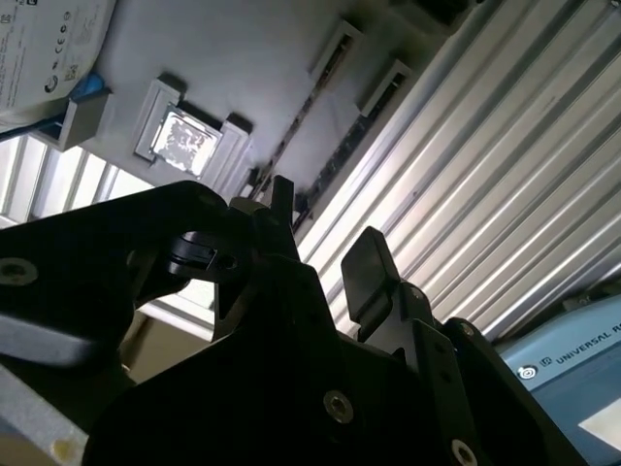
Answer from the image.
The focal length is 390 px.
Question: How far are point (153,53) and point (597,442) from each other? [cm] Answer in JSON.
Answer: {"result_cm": 51.3}

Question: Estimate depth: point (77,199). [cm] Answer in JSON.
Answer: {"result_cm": 28.7}

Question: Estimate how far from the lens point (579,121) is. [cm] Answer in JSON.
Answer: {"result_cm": 25.3}

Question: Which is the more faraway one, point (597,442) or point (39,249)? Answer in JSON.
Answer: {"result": "point (597,442)"}

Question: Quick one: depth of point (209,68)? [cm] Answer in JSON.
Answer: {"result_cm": 23.3}

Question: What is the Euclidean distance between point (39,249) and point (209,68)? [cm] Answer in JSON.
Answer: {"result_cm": 19.3}

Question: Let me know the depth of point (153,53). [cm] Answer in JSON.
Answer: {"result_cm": 22.9}

